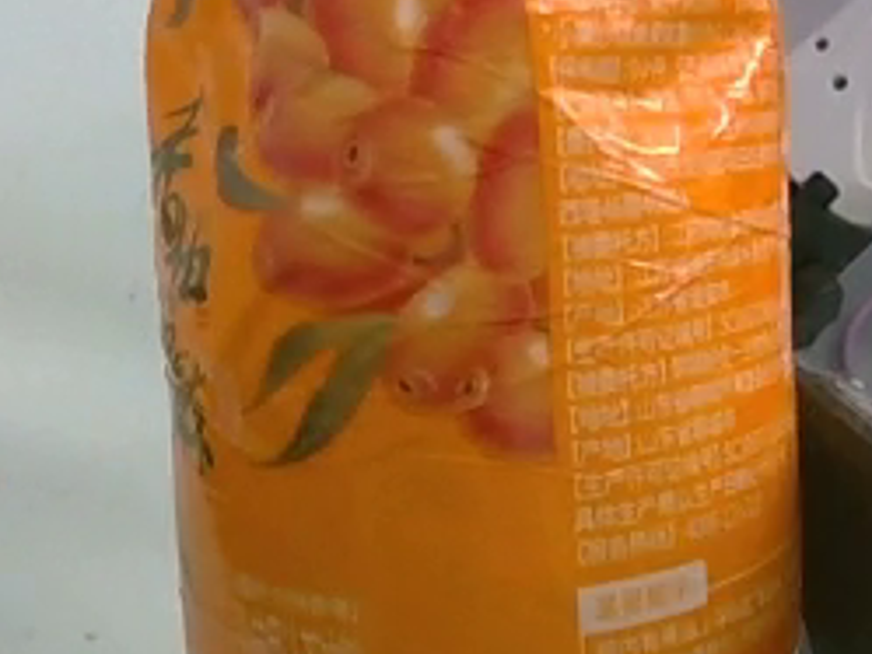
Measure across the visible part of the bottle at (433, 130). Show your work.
Actual span ~ 5.7 cm
Opposite edges: (152, 139), (782, 119)
Apparent span = sqrt((782 - 152)**2 + (139 - 119)**2) = 630 px
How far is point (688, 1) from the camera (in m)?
0.115
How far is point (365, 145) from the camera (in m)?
0.110
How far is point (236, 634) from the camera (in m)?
0.120
